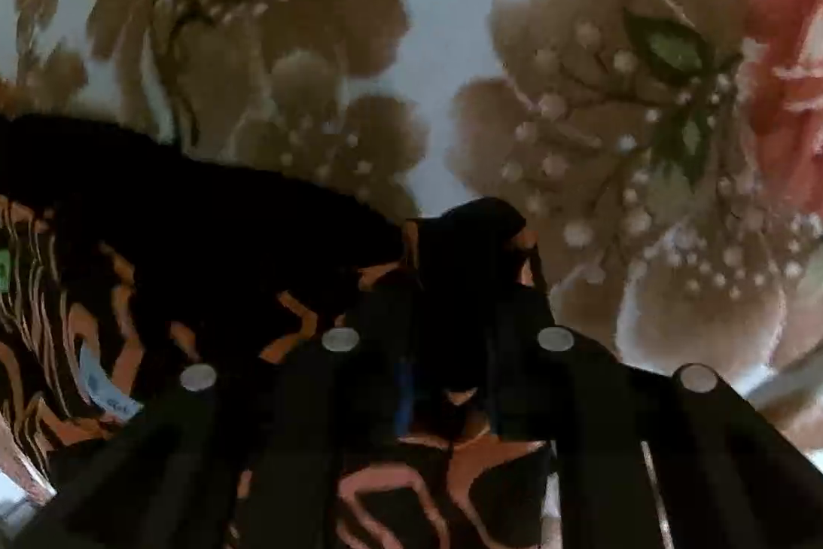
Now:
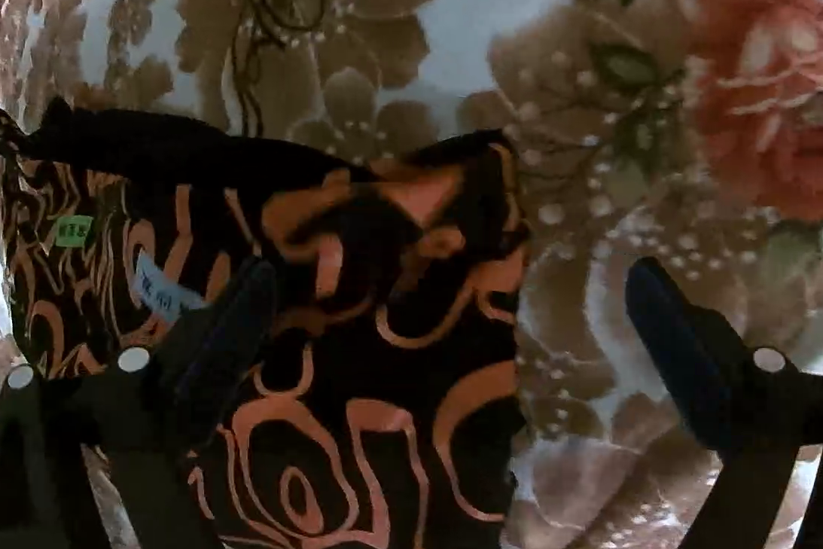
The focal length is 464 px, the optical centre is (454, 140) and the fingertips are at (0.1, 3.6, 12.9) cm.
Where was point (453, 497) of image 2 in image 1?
[480, 539]
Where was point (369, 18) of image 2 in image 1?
out of view
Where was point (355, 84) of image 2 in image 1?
[311, 72]
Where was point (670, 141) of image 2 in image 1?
[719, 142]
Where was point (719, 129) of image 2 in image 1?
[773, 128]
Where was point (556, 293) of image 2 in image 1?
[582, 321]
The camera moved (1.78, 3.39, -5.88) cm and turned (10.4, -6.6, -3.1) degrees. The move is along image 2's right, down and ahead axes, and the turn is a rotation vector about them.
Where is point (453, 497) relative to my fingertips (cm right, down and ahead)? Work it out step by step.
Same point in image 1: (480, 539)
Lens distortion: too large to triangulate
Depth by eye ≈ 16.2 cm
Right of the camera ≈ 0.0 cm
Down from the camera ≈ 16.0 cm
From the fingertips = (right, down, depth) − fingertips = (0.0, 16.0, 16.2) − (0.1, 3.6, 12.9) = (-0.1, 12.4, 3.3) cm
Would closing now pinch that exact spot? no
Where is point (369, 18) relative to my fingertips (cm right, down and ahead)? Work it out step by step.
Same point in image 1: out of view, so can't triangulate
Depth by eye ≈ 25.2 cm
Right of the camera ≈ -4.8 cm
Down from the camera ≈ -6.9 cm
From the fingertips = (right, down, depth) − fingertips = (-4.8, -6.9, 25.2) − (0.1, 3.6, 12.9) = (-4.9, -10.5, 12.3) cm
Would closing now pinch that exact spot? no
